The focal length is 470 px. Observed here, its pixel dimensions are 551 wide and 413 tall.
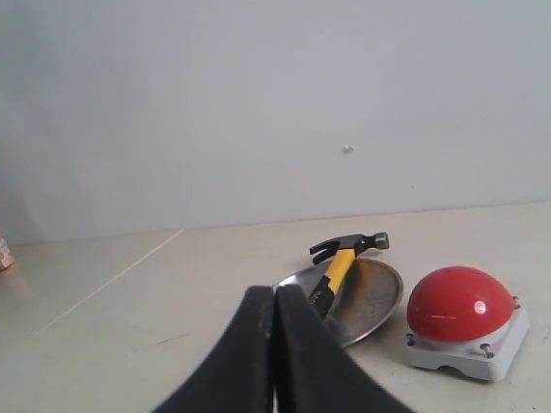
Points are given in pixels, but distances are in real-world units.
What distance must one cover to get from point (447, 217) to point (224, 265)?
0.382 metres

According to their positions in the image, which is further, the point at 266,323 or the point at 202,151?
the point at 202,151

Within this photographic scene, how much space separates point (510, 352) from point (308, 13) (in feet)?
1.732

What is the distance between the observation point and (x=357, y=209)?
2.756ft

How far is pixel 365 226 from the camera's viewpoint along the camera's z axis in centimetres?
79.1

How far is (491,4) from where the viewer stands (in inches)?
22.89

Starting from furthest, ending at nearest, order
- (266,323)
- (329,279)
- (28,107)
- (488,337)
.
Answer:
(28,107) → (329,279) → (488,337) → (266,323)

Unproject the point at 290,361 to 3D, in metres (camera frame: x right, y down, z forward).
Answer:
(0.003, 0.027, 0.085)

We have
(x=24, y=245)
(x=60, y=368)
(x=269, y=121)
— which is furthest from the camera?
(x=24, y=245)

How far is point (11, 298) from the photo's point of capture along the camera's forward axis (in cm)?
113.2

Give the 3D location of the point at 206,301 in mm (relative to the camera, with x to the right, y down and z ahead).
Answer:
(-109, 148, 749)

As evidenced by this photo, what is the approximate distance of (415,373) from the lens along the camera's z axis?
17.66 inches

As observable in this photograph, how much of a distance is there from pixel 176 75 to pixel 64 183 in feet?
1.671

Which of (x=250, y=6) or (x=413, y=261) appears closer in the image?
(x=413, y=261)

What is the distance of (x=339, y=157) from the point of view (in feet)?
2.648

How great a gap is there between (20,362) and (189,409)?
2.800 feet

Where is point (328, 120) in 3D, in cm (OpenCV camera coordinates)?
(8.8, -14.3, 78.2)

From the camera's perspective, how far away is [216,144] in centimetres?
92.2

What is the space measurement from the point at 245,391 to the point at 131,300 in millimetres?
835

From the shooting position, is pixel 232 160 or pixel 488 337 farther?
pixel 232 160

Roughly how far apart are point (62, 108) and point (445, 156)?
0.821 m

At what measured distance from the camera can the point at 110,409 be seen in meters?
0.576

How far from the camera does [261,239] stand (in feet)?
2.954
